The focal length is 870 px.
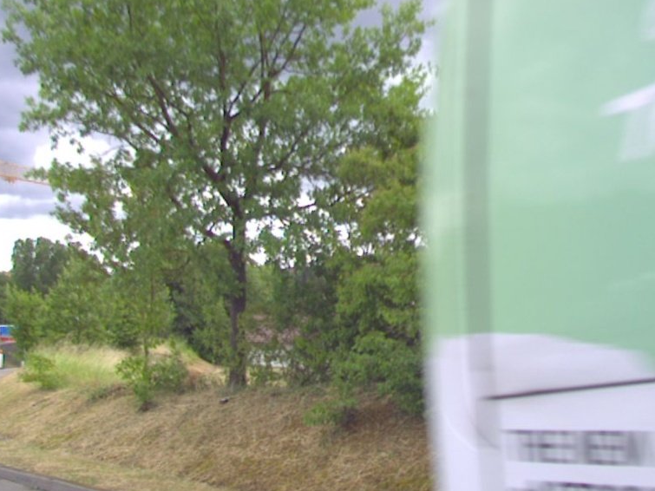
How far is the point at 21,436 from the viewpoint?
54.6ft

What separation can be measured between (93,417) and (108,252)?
4.00m

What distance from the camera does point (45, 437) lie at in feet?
51.5

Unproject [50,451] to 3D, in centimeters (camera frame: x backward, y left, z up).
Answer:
(-1454, 464, -338)

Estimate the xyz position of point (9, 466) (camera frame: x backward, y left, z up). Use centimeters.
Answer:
(-1293, 473, -322)

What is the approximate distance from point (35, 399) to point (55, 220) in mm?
4908

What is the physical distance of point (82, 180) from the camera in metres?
15.2

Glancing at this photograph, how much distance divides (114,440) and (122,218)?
568cm

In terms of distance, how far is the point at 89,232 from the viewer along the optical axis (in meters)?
19.6

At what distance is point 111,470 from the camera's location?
12.3 meters

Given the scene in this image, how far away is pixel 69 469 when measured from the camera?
12.4 metres

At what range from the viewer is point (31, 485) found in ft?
35.6

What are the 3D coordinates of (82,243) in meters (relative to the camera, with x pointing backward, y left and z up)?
(-19.07, 5.24, 0.00)

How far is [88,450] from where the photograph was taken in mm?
13568

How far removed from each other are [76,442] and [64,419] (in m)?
2.38

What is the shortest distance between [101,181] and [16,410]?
8091mm

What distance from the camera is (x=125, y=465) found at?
12.2 m
